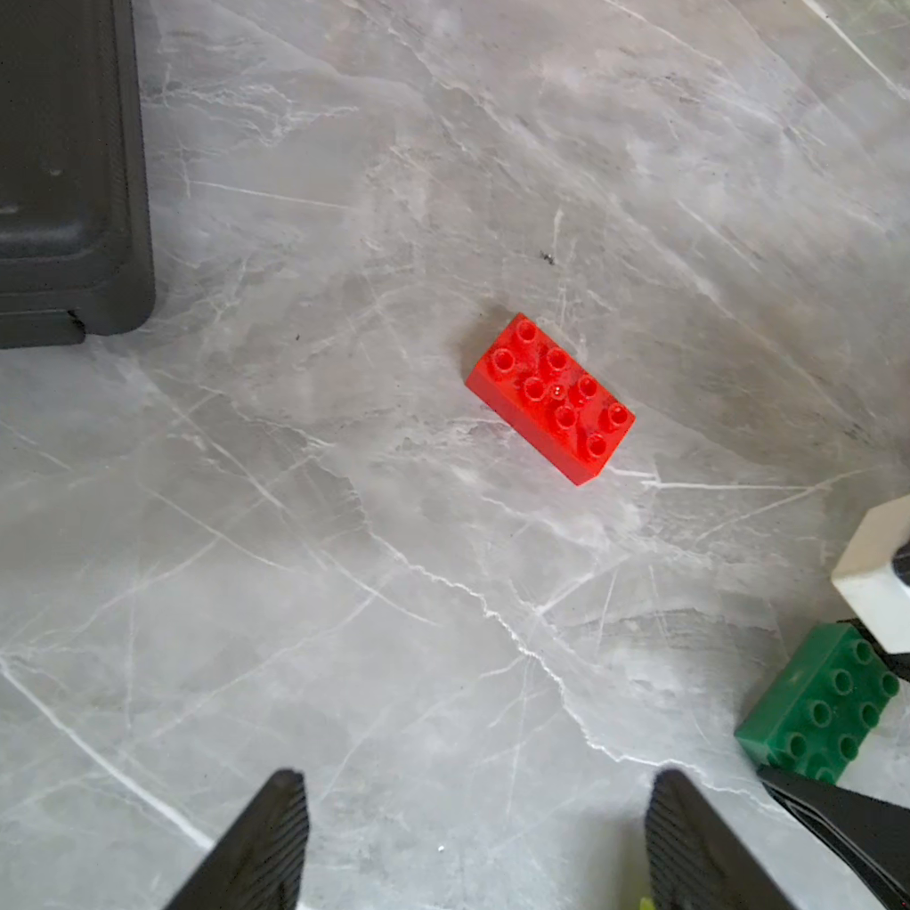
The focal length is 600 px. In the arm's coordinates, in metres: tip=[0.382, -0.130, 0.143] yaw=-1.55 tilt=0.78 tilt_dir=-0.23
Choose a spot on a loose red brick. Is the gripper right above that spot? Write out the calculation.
Loose red brick: pixel (548, 396)
Going straight down, the gripper lands at: (391, 721)
Gap right in the image ≈ 0.056 m
Gap up in the image ≈ 0.115 m
Image right, in the arm's axes = (cos(yaw), sin(yaw)) = (cos(-1.55), sin(-1.55)) = (0.021, -1.000)
Image up, in the arm's axes = (-sin(yaw), cos(yaw)) = (1.000, 0.021)
Move = gap right × image right + gap up × image up = 0.056 × (0.021, -1.000) + 0.115 × (1.000, 0.021) = (0.116, -0.054) m
New position = tip + move = (0.382, -0.130) + (0.116, -0.054) = (0.498, -0.184) m
Length of the move = √(0.116² + (-0.054)²) = 0.128 m
Lined up (within 0.02 m)? 0.128 ≥ 0.02, so no
